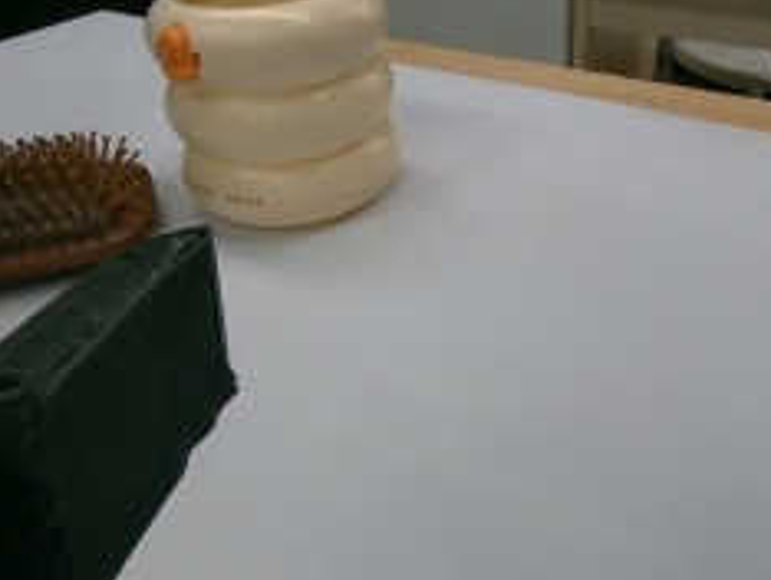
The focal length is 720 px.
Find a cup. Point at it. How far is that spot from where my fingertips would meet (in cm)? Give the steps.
Where the fingertips would meet: at (535, 252), depth ~ 11.2 cm
Cup: at (275, 93), depth ~ 28.8 cm
Ahead = object depth - fingertip depth = 28.8 - 11.2 = 17.6 cm
Right of the fingertips ~ -9.1 cm
Down from the fingertips ~ -5.3 cm
Total distance = sqrt(ahead**2 + right**2 + down**2) = sqrt(17.6**2 + (-9.1)**2 + (-5.3)**2) = 20.5 cm
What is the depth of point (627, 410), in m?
0.223
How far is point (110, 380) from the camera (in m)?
0.067
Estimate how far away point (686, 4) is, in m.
1.425
